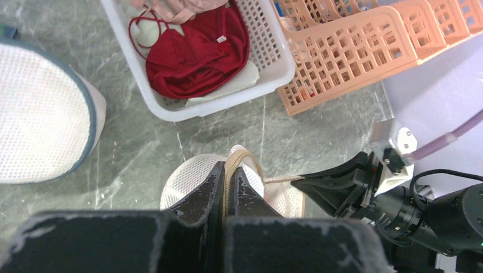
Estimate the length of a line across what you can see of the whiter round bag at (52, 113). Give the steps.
Real size ≈ 13.7 cm
Opposite edges: (52, 57), (52, 178)
Apparent size = 178 − 57 = 121 px
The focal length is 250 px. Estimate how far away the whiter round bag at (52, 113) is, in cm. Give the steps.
Depth = focal length × real size / apparent size = 250 × 13.7 / 121 = 28.3 cm
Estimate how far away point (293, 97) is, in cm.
51.0
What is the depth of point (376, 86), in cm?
68.7
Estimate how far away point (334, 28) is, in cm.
37.5
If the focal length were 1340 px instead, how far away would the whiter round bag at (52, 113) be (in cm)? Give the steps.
Depth = focal length × real size / apparent size = 1340 × 13.7 / 121 = 151.7 cm
